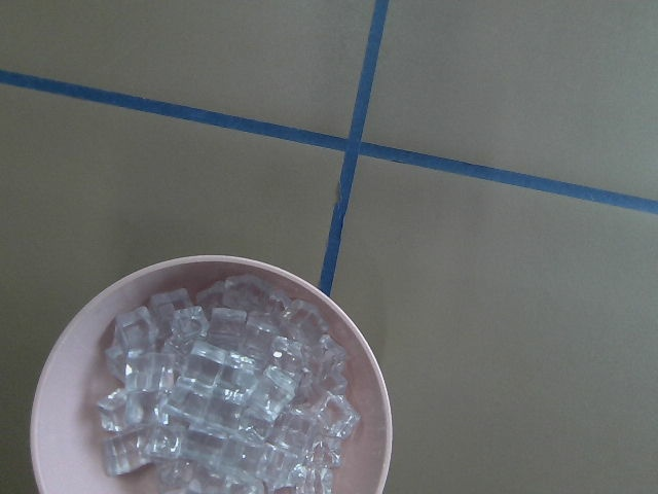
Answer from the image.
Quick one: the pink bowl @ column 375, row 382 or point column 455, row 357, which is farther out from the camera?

point column 455, row 357

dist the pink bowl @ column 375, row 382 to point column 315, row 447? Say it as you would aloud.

eight centimetres

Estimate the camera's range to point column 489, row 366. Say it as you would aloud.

thirty-seven centimetres

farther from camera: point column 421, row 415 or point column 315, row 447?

point column 421, row 415

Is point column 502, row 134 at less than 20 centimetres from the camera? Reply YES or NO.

NO

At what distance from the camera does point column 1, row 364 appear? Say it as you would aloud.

thirty-six centimetres

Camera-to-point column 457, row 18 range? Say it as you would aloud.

thirty-seven centimetres

